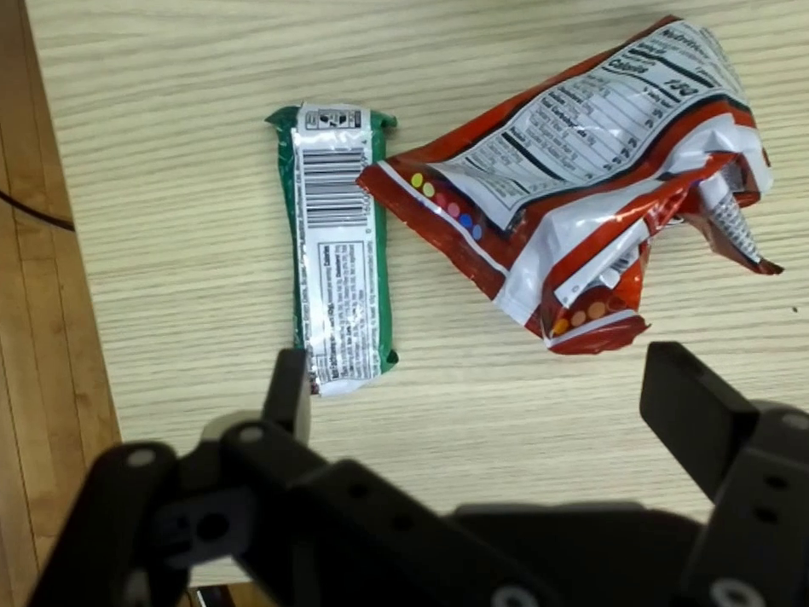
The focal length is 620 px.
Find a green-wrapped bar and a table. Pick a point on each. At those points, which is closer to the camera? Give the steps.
Green-wrapped bar: at (338, 248), depth: about 25.8 cm
Table: at (200, 257), depth: about 28.5 cm
Compare the depths: 25.8 < 28.5
Closer: green-wrapped bar
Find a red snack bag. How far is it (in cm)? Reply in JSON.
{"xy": [574, 163], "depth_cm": 22.0}
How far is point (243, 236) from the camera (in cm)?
28.2
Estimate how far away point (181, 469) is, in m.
0.110
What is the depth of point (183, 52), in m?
0.265
